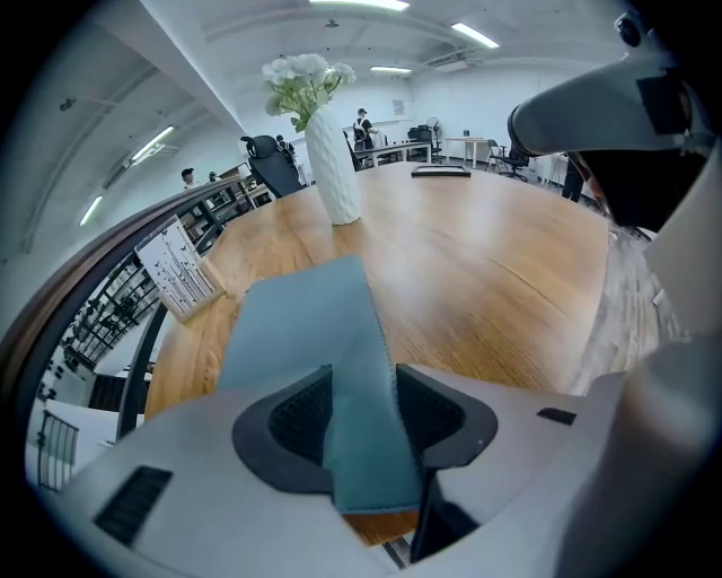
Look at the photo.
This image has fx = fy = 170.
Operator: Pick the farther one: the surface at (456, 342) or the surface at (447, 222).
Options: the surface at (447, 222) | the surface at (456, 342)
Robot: the surface at (447, 222)
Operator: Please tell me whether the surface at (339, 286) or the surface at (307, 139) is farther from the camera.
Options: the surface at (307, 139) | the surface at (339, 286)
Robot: the surface at (307, 139)
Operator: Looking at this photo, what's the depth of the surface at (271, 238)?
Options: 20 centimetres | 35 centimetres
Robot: 35 centimetres
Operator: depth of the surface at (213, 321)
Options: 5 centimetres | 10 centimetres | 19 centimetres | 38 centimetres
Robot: 19 centimetres
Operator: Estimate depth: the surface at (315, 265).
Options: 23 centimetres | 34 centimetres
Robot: 23 centimetres
